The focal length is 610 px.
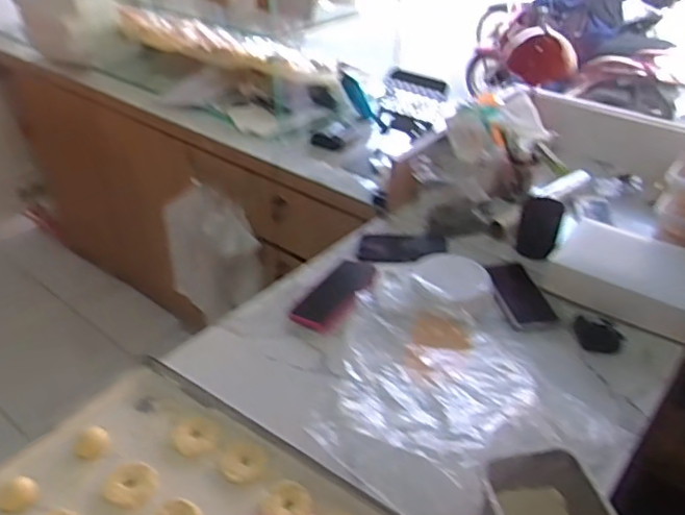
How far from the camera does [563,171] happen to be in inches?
47.03

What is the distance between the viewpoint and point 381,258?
109.9cm

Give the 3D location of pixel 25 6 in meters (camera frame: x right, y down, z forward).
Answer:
(-1.016, -0.802, 1.939)

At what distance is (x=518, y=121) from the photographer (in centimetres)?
116.8

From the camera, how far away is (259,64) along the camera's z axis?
1686 mm

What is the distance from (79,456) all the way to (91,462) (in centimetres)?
1.9

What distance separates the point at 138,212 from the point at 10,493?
136.8cm

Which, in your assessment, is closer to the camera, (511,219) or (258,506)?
(258,506)

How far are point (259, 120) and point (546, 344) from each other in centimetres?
100.0

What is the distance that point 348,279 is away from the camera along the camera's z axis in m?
1.030

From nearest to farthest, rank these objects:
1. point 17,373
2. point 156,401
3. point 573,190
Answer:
point 156,401, point 573,190, point 17,373

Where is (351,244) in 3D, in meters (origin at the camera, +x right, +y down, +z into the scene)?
(0.017, -0.025, 1.143)

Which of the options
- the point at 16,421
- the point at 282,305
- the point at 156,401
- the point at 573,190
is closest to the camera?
the point at 156,401

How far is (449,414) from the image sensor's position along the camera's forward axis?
2.482 ft

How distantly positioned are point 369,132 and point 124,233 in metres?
1.005

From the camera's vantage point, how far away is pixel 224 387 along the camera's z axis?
83.4 cm

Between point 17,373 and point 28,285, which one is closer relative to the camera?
point 17,373

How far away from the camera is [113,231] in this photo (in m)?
2.161

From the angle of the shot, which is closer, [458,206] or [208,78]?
[458,206]

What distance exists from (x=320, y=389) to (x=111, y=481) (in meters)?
0.285

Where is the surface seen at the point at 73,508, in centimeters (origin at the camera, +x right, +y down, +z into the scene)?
(-31.4, 29.2, 70.6)

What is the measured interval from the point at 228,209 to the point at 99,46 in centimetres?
88.1

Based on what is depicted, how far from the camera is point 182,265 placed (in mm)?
1761
